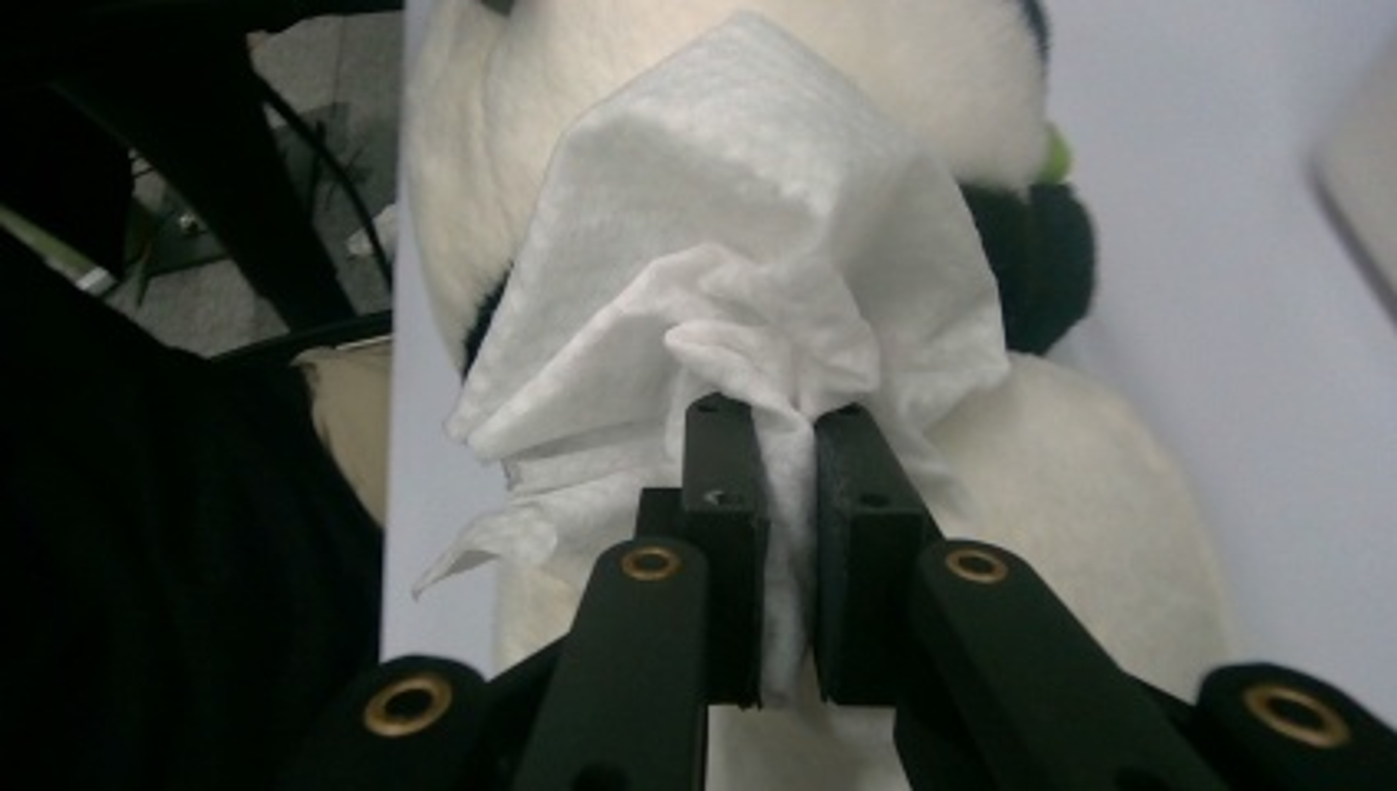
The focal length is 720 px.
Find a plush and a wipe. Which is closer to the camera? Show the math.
Plush: at (551, 60), depth ≈ 14.1 cm
Wipe: at (749, 265), depth ≈ 9.8 cm
Comparison: 9.8 < 14.1
Closer to the camera: wipe
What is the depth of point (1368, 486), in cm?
19.4
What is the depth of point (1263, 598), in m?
0.185
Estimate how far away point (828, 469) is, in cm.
8.7
